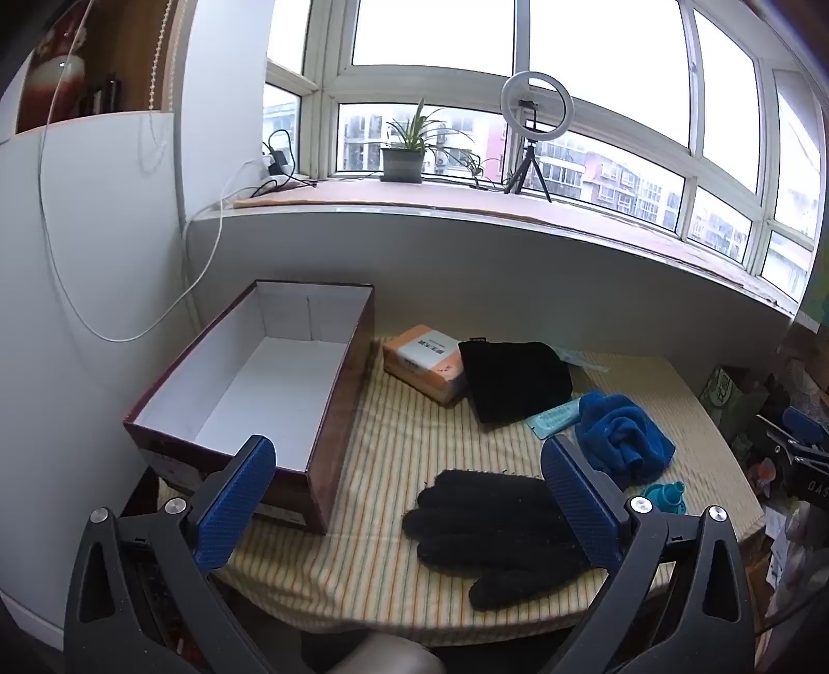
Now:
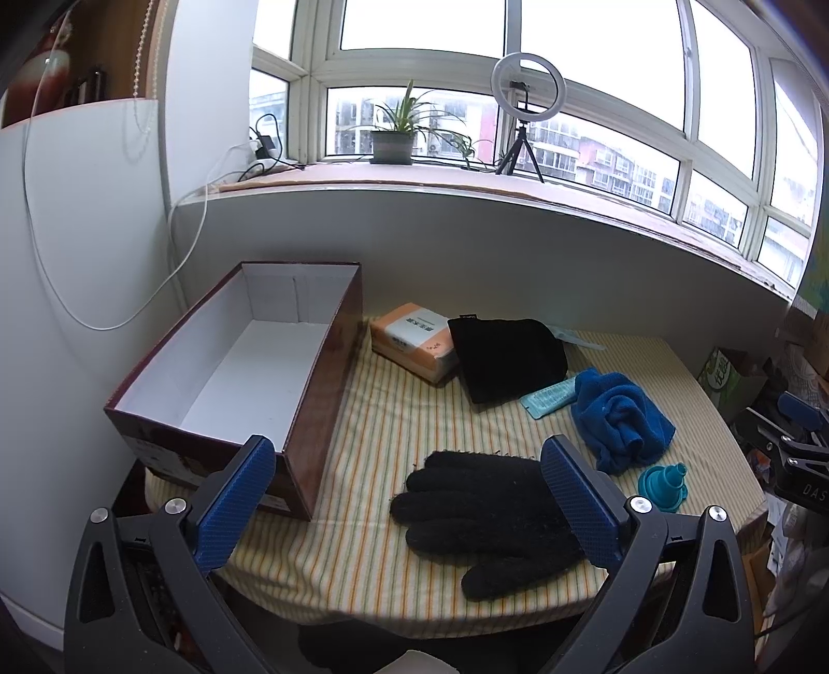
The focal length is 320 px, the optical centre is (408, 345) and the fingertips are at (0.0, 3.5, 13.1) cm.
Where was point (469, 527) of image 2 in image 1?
[476, 542]
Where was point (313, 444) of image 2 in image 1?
[327, 460]
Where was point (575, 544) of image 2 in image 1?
[577, 557]
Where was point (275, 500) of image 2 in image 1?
[292, 514]
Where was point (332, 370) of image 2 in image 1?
[345, 390]
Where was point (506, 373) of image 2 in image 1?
[514, 395]
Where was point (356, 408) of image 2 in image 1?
[369, 427]
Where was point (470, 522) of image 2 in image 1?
[478, 537]
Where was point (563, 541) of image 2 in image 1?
[565, 555]
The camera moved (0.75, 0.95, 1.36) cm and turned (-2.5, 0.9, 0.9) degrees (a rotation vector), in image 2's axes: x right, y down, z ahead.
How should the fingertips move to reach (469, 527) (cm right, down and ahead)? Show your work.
Same point in image 1: (476, 542)
Lens distortion: too large to triangulate
Estimated depth ≈ 20.4 cm
Right of the camera ≈ 4.4 cm
Down from the camera ≈ 13.4 cm
Offset = (right, down, depth) - fingertips = (4.4, 13.4, 20.4) - (0.0, 3.5, 13.1) = (4.4, 9.9, 7.3) cm
Is that point where the fingertips would close? no
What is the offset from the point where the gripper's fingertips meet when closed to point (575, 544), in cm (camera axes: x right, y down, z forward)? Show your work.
Same point in image 1: (577, 557)
Lens distortion: too large to triangulate
Estimated depth ≈ 18.9 cm
Right of the camera ≈ 13.0 cm
Down from the camera ≈ 15.6 cm
Offset = (right, down, depth) - fingertips = (13.0, 15.6, 18.9) - (0.0, 3.5, 13.1) = (13.0, 12.1, 5.8) cm
Is that point where the fingertips would close? no
